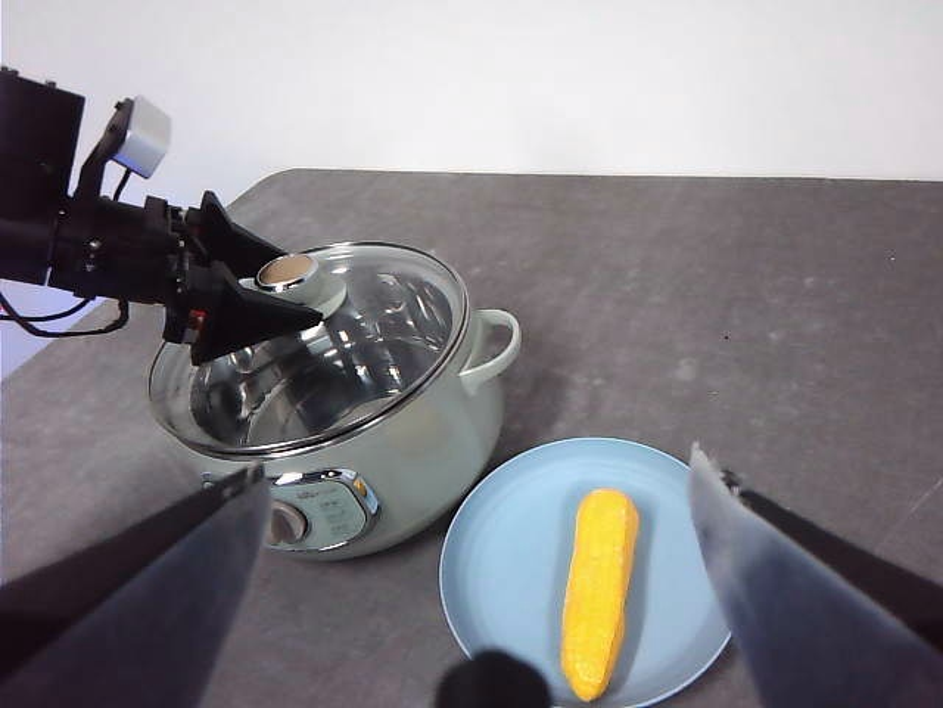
Query: With the yellow corn as the goal, is the required motion of the knob to the left or to the right in the image?
Result: right
Query: What horizontal direction, left or right, takes the knob to the plate at pixel 509,539 in this picture?
Result: right
Query: To move toward the knob, should the gripper go up or down in the image?
Result: down
